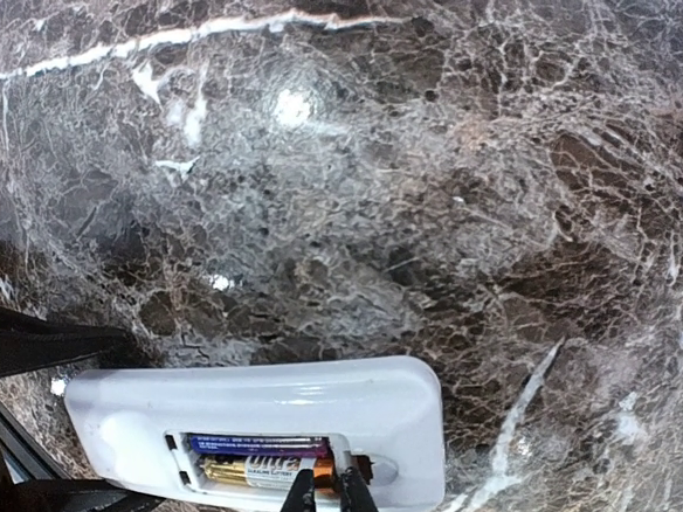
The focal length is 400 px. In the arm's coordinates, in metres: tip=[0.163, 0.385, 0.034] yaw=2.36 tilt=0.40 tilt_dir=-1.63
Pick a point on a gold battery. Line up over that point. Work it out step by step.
Gold battery: at (271, 472)
Where the gripper would land: (349, 439)
Offset right in the picture: about -0.017 m
Offset up in the picture: about -0.003 m
Picture right, in the arm's axes = (cos(yaw), sin(yaw)) = (cos(2.36), sin(2.36)) = (-0.710, 0.704)
Picture up, in the arm's axes = (-sin(yaw), cos(yaw)) = (-0.704, -0.710)
Move = offset right * picture right + offset up * picture up = -0.017 * (-0.710, 0.704) + (-0.003) * (-0.704, -0.710) = (0.014, -0.010) m
Target = tip + move = (0.163, 0.385) + (0.014, -0.010) = (0.177, 0.375) m
Distance to move = sqrt(0.014^2 + (-0.010)^2) = 0.017 m
Lined up to begin with (within 0.02 m)? 0.017 < 0.02, so yes
